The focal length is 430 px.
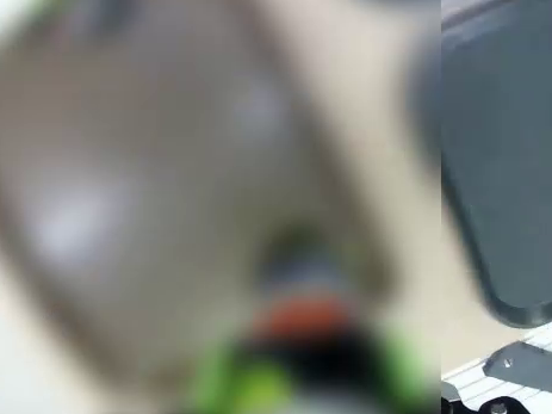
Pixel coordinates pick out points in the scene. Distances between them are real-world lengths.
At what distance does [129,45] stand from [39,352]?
0.314m

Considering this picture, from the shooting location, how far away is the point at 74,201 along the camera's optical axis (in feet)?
1.036

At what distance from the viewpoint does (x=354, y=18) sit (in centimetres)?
25.9

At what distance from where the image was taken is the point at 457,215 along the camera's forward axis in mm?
296

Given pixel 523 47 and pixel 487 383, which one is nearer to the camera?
pixel 523 47

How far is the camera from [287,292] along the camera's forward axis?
0.328 metres

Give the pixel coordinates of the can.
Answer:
(301,326)

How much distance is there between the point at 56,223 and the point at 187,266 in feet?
0.384

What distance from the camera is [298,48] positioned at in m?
0.268

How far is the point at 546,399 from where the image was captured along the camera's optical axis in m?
0.542

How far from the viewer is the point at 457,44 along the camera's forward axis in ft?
0.840

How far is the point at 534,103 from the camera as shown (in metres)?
0.262

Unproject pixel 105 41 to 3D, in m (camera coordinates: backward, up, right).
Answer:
(-0.272, 0.116, -0.119)

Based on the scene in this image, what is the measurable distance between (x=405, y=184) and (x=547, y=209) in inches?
4.67

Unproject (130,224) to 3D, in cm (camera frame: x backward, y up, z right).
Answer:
(-31.9, -1.3, -11.1)

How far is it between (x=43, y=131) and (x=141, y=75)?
0.094 m

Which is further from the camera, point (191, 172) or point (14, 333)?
point (14, 333)

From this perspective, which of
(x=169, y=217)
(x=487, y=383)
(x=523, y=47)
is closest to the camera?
(x=523, y=47)
